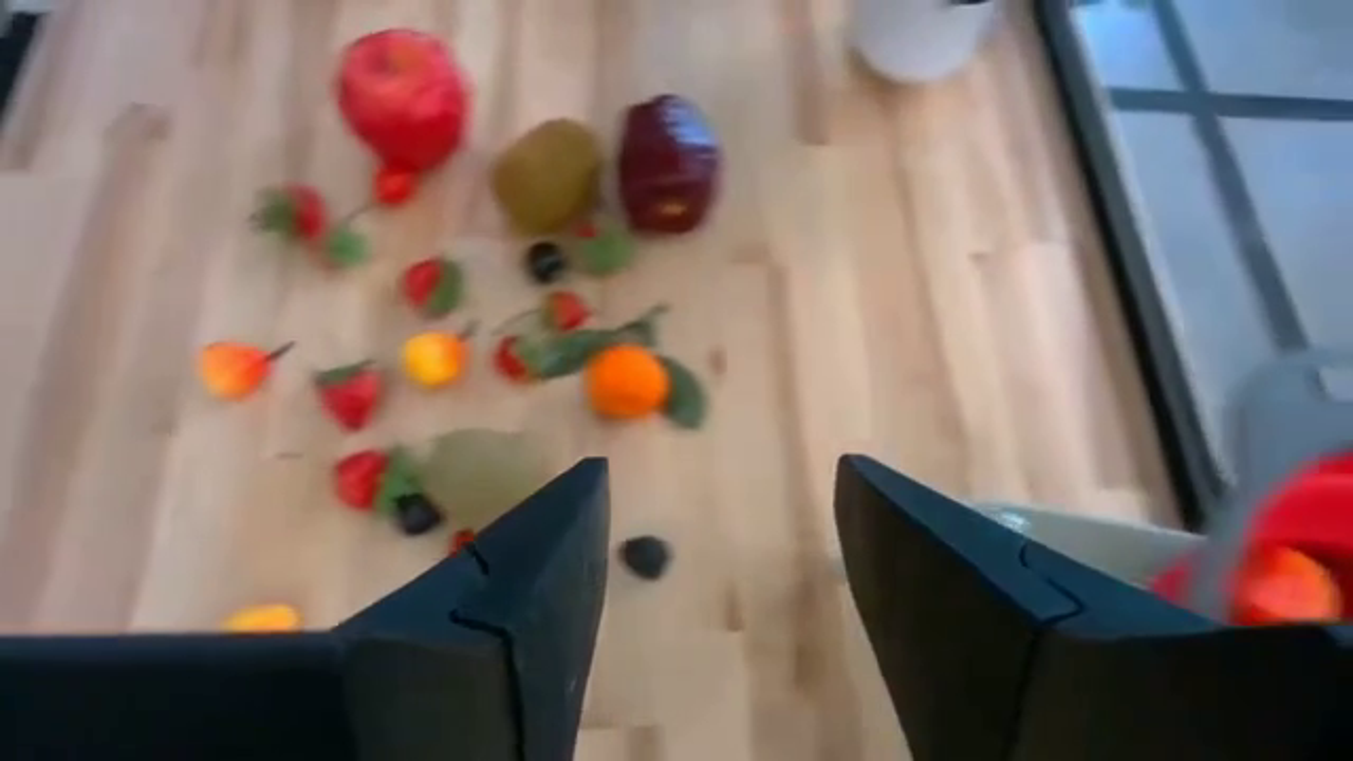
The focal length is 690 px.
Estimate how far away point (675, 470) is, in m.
0.39
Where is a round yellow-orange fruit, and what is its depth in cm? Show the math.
Location: (626, 381)
Edge pixels: (584, 381), (669, 381)
Apparent size = 669 - 584 = 85 px
Actual size: about 4.6 cm
Depth = focal length * actual size / apparent size = 690 * 4.6 / 85 = 37.3 cm
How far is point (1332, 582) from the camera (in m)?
0.23
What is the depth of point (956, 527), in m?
0.08
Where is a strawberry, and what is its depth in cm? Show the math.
Location: (345, 383)
Edge pixels: (344, 366), (359, 428)
Apparent size = sqrt((359 - 344)^2 + (428 - 366)^2) = 64 px
Actual size: about 3.5 cm
Depth = focal length * actual size / apparent size = 690 * 3.5 / 64 = 37.7 cm
